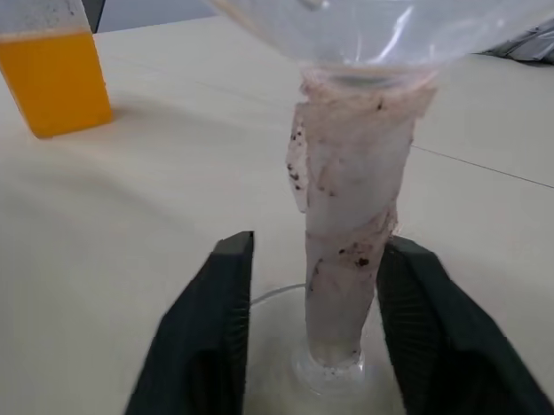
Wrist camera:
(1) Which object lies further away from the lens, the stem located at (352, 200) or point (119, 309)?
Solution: Point (119, 309) is farther.
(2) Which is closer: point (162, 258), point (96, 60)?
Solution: Going with point (162, 258).
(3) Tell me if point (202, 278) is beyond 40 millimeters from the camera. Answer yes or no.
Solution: yes
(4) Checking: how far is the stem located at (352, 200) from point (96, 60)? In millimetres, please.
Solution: It comes to 250 millimeters.
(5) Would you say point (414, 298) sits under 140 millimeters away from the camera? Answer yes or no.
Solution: yes
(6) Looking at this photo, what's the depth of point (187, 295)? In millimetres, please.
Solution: Point (187, 295) sits about 69 millimeters away.
